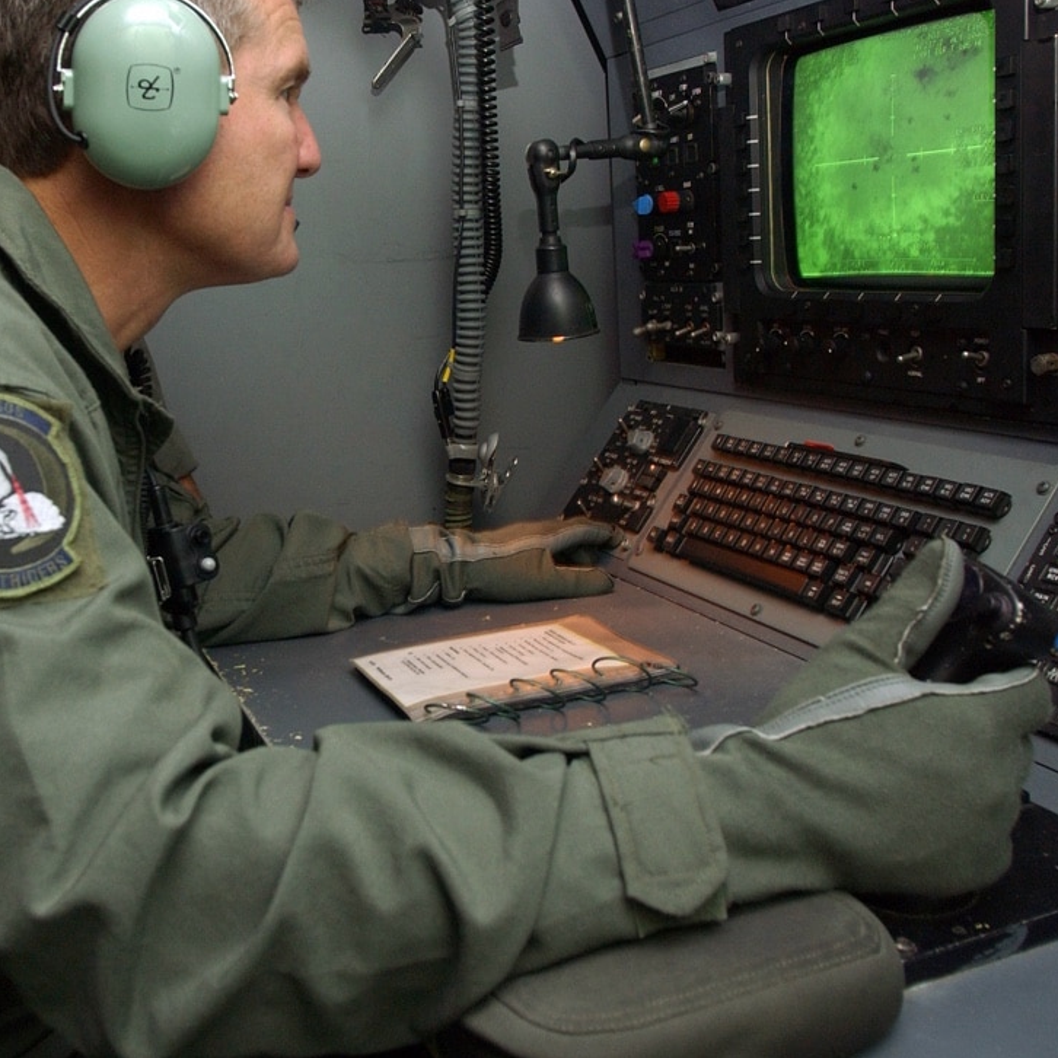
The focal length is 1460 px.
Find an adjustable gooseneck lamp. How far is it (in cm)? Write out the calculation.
Location: (551, 255)
Opposite edges: (542, 340), (583, 142)
Apparent span = √((583 − 542)² + (340 − 142)²) = 202 px
Physical span ≈ 19.3 cm
Distance from the camera = focal length × physical span / apparent span = 1460 × 19.3 / 202 = 139.5 cm
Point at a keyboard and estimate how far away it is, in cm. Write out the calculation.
Location: (816, 519)
Opposite edges: (653, 531), (1003, 515)
Apparent span = √((1003 − 653)² + (531 − 515)²) = 350 px
Physical span ≈ 28.9 cm
Distance from the camera = focal length × physical span / apparent span = 1460 × 28.9 / 350 = 120.6 cm
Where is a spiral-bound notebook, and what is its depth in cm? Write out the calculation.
Location: (516, 671)
Opposite edges: (369, 678), (687, 674)
Apparent span = √((687 − 369)² + (678 − 674)²) = 318 px
Physical span ≈ 23.1 cm
Distance from the camera = focal length × physical span / apparent span = 1460 × 23.1 / 318 = 106.1 cm
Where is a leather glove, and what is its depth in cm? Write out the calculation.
Location: (878, 759)
Opposite edges: (730, 886), (1032, 666)
Apparent span = √((1032 − 730)² + (886 − 666)²) = 374 px
Physical span ≈ 18.6 cm
Distance from the camera = focal length × physical span / apparent span = 1460 × 18.6 / 374 = 72.6 cm
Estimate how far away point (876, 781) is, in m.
0.716
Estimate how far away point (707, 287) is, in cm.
145.4
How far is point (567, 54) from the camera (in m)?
1.613
